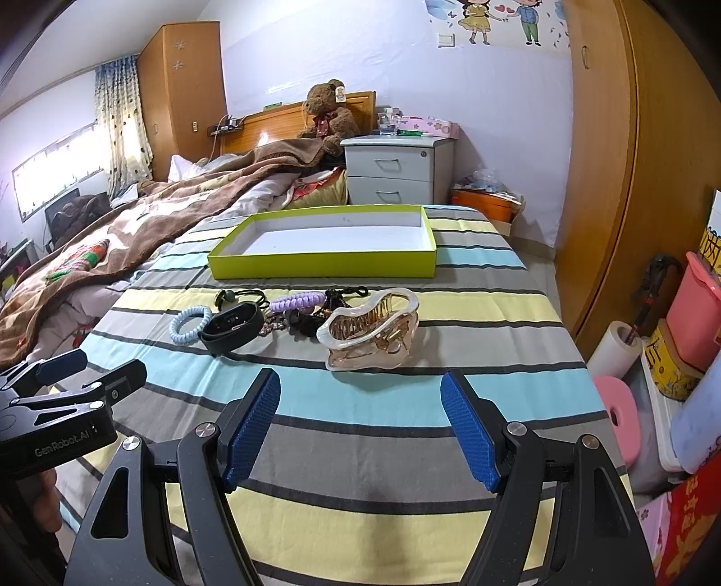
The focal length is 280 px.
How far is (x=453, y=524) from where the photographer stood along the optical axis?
0.108 metres

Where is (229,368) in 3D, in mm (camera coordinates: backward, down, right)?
(-209, 55, -108)

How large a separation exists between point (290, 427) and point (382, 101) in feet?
5.383

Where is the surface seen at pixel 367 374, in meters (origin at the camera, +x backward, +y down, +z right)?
(-0.200, 0.053, 0.007)

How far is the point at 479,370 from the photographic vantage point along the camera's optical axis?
0.632 ft

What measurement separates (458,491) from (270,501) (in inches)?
4.28

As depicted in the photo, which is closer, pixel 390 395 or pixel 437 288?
pixel 390 395

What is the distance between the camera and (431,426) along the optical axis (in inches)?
6.35

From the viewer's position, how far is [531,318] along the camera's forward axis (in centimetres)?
22.9

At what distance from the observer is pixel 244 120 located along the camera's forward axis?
1662 mm

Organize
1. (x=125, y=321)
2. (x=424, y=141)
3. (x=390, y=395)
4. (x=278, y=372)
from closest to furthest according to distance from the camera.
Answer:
(x=390, y=395), (x=278, y=372), (x=125, y=321), (x=424, y=141)

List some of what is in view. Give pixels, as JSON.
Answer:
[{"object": "purple coil tie", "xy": [298, 303]}, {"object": "black wristband", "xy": [232, 327]}, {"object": "light blue coil hair tie", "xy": [189, 323]}, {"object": "wooden wardrobe", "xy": [631, 158]}]

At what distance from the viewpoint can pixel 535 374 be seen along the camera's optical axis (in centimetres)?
18.0

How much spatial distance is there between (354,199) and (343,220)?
32.79 inches

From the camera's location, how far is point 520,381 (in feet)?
0.586

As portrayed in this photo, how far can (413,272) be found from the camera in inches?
11.57

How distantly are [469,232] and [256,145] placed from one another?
1.978 m

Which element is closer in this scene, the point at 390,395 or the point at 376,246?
the point at 390,395
